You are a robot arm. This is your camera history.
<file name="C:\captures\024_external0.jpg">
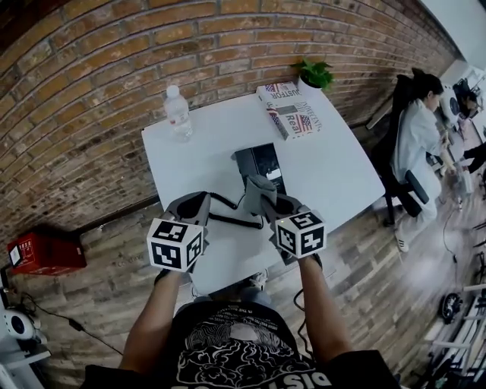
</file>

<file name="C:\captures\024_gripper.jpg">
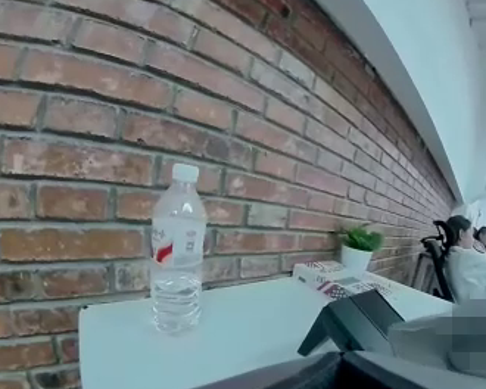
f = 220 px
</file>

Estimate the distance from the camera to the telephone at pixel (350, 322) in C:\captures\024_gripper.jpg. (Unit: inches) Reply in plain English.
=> Relative to the camera, the telephone at pixel (350, 322) in C:\captures\024_gripper.jpg sits at a depth of 7.9 in.
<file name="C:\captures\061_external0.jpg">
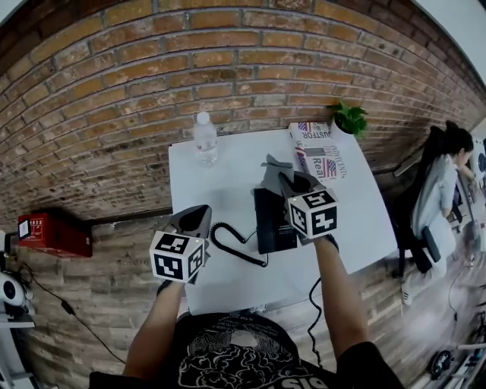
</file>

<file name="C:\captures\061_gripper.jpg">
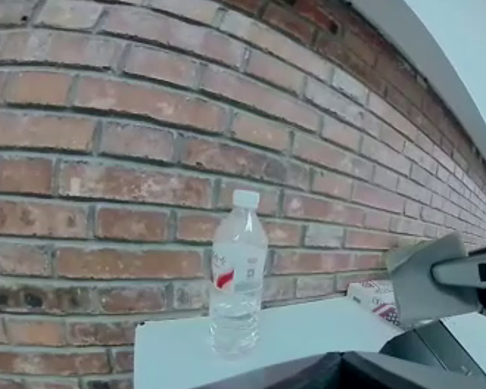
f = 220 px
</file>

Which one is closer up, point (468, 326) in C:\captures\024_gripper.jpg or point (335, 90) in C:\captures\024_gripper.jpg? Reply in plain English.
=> Of point (468, 326) in C:\captures\024_gripper.jpg and point (335, 90) in C:\captures\024_gripper.jpg, the shallower in depth is point (468, 326) in C:\captures\024_gripper.jpg.
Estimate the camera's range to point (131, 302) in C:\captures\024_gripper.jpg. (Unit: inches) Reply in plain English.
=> Point (131, 302) in C:\captures\024_gripper.jpg has a depth from the camera of 14.7 in.
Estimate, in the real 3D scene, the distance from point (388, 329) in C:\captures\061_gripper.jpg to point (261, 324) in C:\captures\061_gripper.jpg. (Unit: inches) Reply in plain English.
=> The segment joining point (388, 329) in C:\captures\061_gripper.jpg and point (261, 324) in C:\captures\061_gripper.jpg has a length of 10.4 in.
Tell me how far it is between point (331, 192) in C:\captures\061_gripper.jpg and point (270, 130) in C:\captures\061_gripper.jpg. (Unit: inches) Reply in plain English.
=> Between point (331, 192) in C:\captures\061_gripper.jpg and point (270, 130) in C:\captures\061_gripper.jpg, the distance is 7.4 in.
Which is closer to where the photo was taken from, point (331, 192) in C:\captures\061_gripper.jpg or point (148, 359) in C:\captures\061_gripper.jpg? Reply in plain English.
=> Between point (331, 192) in C:\captures\061_gripper.jpg and point (148, 359) in C:\captures\061_gripper.jpg, the one that comes first in depth is point (148, 359) in C:\captures\061_gripper.jpg.
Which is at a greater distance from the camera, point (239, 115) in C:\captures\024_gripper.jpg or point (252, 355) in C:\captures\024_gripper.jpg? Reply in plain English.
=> Between point (239, 115) in C:\captures\024_gripper.jpg and point (252, 355) in C:\captures\024_gripper.jpg, the object deeper in the scene is point (239, 115) in C:\captures\024_gripper.jpg.
